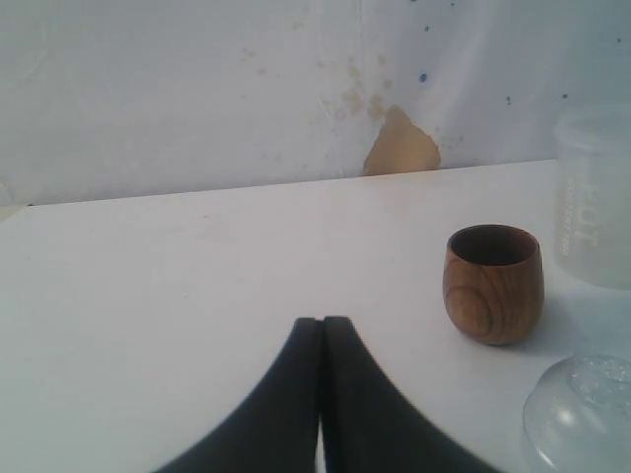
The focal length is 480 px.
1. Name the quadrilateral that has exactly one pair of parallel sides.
A trapezoid (trapezium)
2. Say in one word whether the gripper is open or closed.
Closed
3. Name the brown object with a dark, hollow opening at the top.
A wooden cup
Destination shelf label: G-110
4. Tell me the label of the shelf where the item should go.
The item should go on the shelf labelled G-110.
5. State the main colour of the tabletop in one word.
White
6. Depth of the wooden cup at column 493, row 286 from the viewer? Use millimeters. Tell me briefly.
It's 345 mm away.
